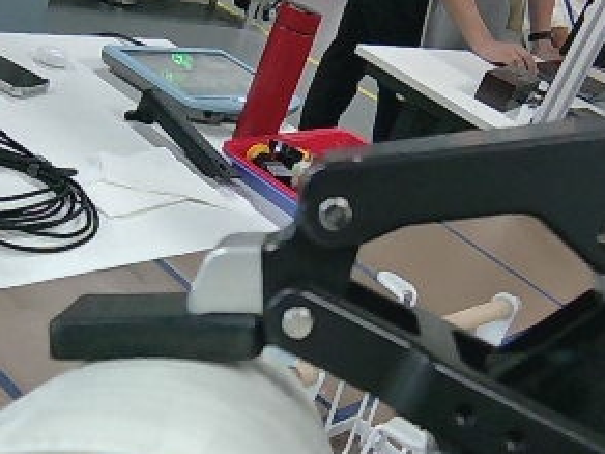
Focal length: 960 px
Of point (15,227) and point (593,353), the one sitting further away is point (15,227).
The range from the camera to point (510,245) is 1.285 m.
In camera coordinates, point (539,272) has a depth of 1.242 m.
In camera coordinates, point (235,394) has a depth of 0.154 m.
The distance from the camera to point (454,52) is 2.524 m.
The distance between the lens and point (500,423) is 0.156 m.
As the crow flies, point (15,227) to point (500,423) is 0.906 m.
